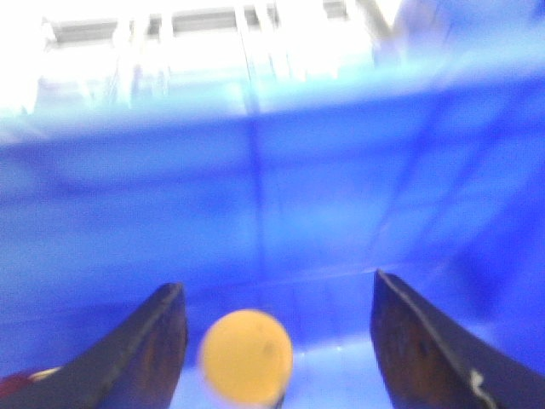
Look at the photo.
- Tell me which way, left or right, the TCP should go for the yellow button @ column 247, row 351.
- left
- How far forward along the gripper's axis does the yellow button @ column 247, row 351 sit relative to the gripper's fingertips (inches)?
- 2.0 in
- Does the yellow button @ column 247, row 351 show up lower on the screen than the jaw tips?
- yes
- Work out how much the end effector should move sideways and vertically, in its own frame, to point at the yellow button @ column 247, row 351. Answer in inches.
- left 0.5 in, down 2.3 in
